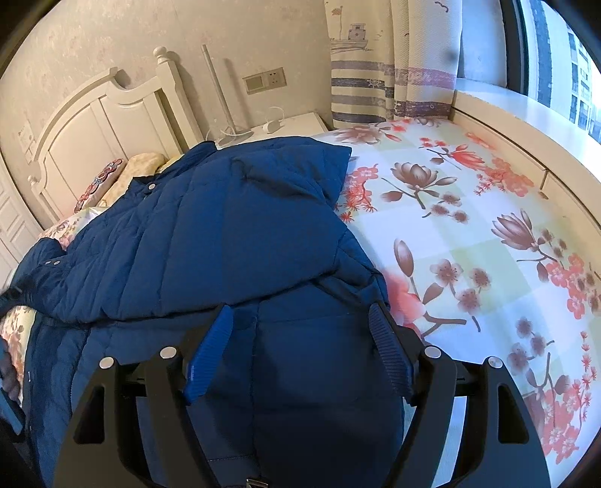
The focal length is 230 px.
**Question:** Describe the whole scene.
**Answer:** A dark blue quilted garment is spread over a bed with floral bedding and a white headboard. A patterned curtain hangs near a window on the right, and a white device with an upright arm stands by the wall. Black gripper fingers with blue pads reach in from the bottom.

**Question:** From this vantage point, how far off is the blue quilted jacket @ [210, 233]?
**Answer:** 6.6 inches

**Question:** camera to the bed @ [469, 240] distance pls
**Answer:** 5.8 inches

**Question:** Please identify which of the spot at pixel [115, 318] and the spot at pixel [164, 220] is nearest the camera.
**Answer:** The spot at pixel [115, 318]

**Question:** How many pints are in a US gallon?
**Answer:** There are 8 pints in a US gallon.

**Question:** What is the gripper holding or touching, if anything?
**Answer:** Nothing clearly gripped; its fingers are over the blue garment.

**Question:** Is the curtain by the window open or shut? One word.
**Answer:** Open

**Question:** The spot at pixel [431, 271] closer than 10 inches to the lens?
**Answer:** Yes

